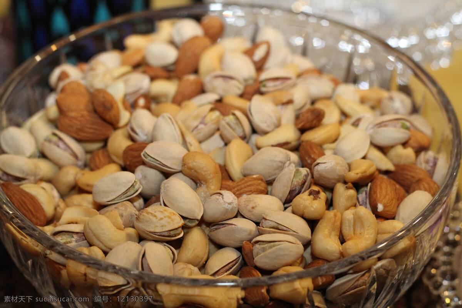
Q1. Is the salted nut at (159, 223)'s width under 0.03 metres?
A1. yes

Q2. Is the almond at (84, 126)'s width under 0.028 metres?
A2. yes

Q3. Is the cashew at (107, 233)'s width under 0.025 metres?
A3. yes

Q4. What does the salted nut at (159, 223) measure lengthwise?
A4. It measures roughly 0.017 metres.

Q5. length the cashew at (107, 233) please
A5. Best guess, 0.020 metres.

Q6. Estimate the physical length of the almond at (84, 126) from the picture.
A6. It comes to about 0.025 metres.

Q7. What's the z-distance of the cashew at (107, 233) from the camera?
A7. Around 0.277 metres.

